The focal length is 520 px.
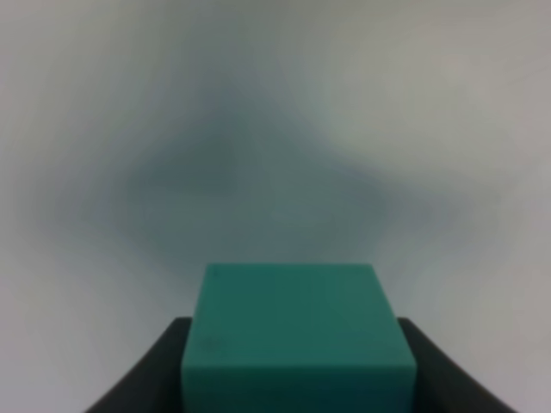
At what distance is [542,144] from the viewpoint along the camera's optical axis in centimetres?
17.4

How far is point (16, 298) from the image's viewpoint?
200 millimetres

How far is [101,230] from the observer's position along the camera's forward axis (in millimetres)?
191

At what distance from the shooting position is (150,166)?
0.186 meters

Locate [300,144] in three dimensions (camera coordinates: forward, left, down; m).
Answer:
(0.179, -0.009, -0.020)

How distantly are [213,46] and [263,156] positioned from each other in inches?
1.56

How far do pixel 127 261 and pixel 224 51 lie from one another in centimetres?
8.3

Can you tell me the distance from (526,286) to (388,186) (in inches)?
2.40

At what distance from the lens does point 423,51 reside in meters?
0.170

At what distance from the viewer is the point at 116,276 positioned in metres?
0.195

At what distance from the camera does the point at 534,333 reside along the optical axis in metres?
0.191

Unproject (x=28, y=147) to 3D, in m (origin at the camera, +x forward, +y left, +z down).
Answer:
(0.185, 0.086, -0.020)

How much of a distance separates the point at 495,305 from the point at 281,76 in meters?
0.111

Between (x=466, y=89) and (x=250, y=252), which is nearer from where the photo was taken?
(x=466, y=89)

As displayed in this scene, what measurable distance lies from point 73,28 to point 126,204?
0.200 feet

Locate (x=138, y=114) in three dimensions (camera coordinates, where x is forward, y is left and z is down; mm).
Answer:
(180, 47, -31)

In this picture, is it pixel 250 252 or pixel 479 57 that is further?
pixel 250 252

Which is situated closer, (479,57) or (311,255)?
(479,57)

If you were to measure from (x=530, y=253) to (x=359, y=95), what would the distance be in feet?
0.267

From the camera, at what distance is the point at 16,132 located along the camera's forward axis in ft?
0.603

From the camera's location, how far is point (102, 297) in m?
0.198
